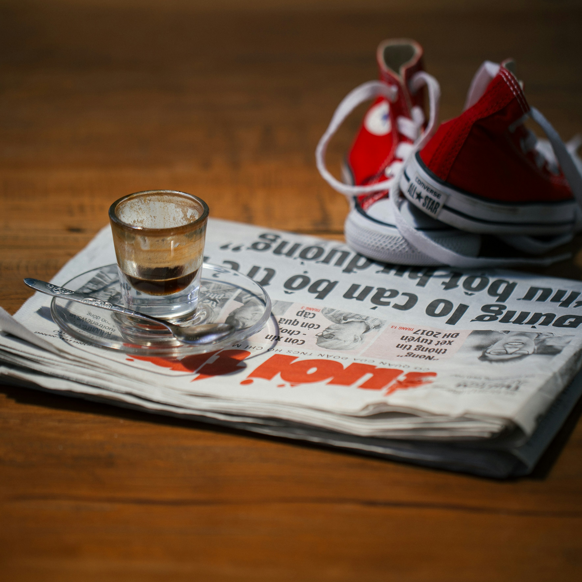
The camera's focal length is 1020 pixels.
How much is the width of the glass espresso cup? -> 4.1 cm
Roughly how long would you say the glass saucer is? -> 10.2 cm
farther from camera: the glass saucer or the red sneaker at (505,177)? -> The red sneaker
